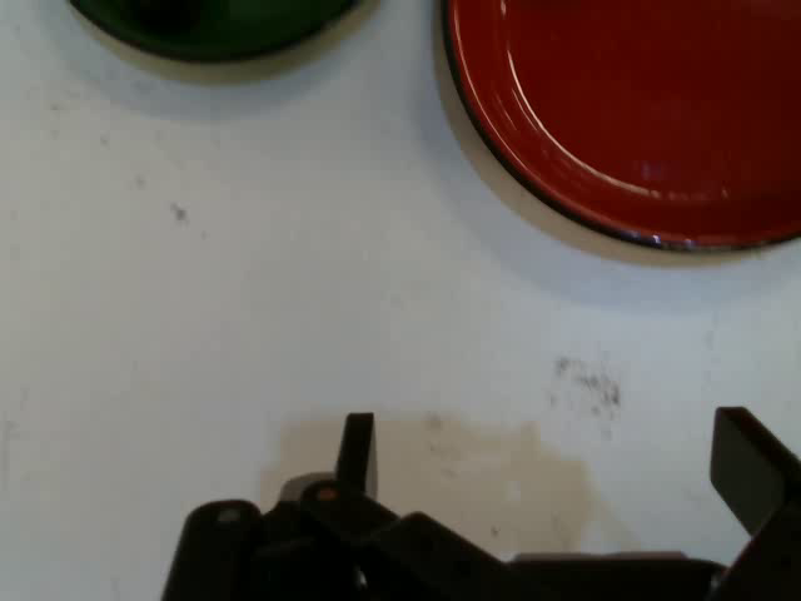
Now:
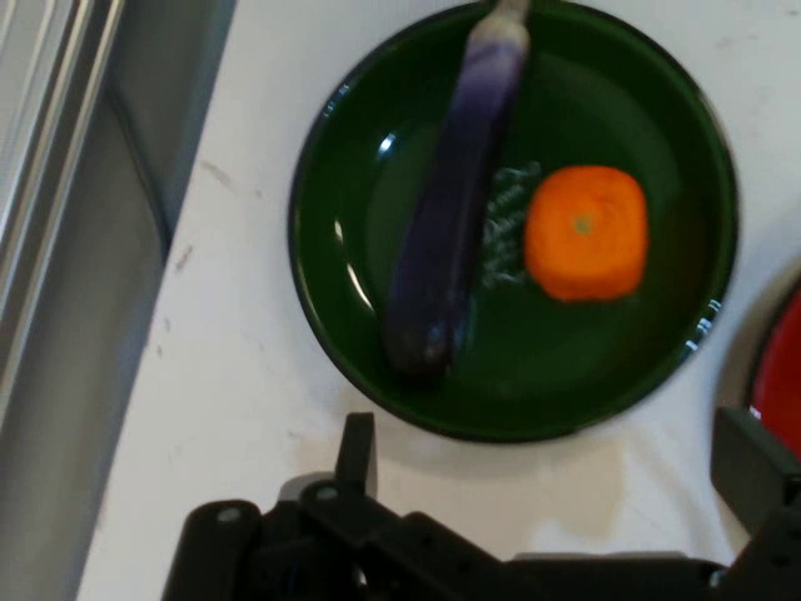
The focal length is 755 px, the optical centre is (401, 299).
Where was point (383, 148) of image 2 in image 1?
out of view
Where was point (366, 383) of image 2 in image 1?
[111, 24]
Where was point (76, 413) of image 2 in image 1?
out of view
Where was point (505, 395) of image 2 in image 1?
[250, 31]
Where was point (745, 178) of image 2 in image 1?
out of view
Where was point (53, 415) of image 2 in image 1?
out of view
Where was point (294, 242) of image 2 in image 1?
out of view
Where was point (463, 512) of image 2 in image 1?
[225, 152]
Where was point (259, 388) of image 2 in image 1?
[21, 71]
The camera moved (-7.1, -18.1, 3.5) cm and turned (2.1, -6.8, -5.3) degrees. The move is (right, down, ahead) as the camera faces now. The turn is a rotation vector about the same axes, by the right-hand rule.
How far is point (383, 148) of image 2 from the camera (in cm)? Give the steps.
Same point in image 1: out of view, so can't triangulate
Estimated depth ≈ 42.3 cm
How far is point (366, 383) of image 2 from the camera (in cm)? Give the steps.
Same point in image 1: (111, 24)
Lens distortion: small
With the camera's turn undone = (111, 24) rotated by (-2.1, 6.8, 5.3) degrees = (236, 44)
Parallax in y = 44 - 383 = -339 px
Pixels from centre = 44 - 299 = -255 px
Depth = (focal length · move down - pixels from centre · move ahead) / parallax = (755 · (-18.1) - (-255) · 3.5) / (-339) = (-13665.5 - (-892.5)) / (-339) = -12773 / (-339) = 37.7 cm
